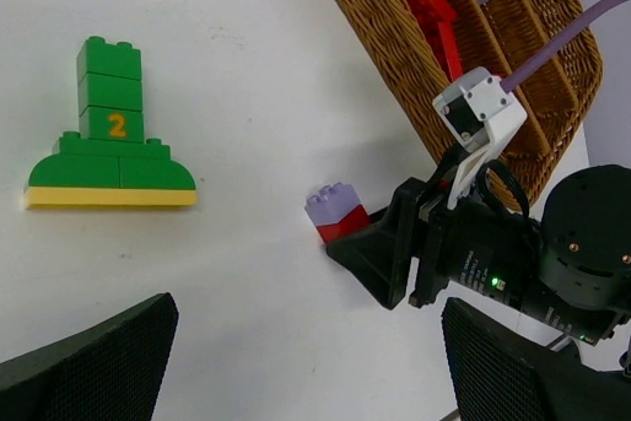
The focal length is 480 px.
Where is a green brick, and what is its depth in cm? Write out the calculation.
Location: (100, 58)
Edge pixels: (77, 59), (140, 58)
Size in the image = √((140 - 77)² + (59 - 58)²) = 63 px
True size ≈ 3.6 cm
Distance from the camera = focal length · true size / size in the image = 480 · 3.6 / 63 = 27.4 cm
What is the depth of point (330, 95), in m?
0.42
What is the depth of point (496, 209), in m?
0.31
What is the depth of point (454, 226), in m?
0.31
